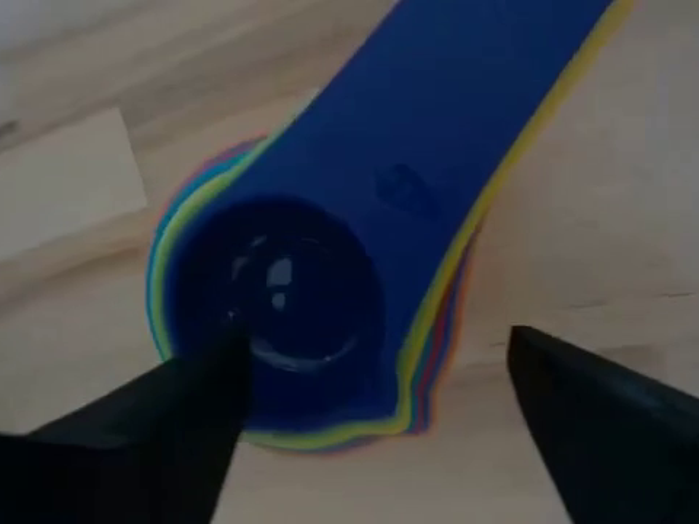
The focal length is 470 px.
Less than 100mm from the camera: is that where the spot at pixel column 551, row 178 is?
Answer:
No.
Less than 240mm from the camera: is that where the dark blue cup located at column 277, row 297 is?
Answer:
Yes.
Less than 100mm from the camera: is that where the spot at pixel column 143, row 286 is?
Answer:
No.
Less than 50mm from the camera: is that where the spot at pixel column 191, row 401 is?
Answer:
No.
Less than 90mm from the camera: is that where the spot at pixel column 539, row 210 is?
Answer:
No.
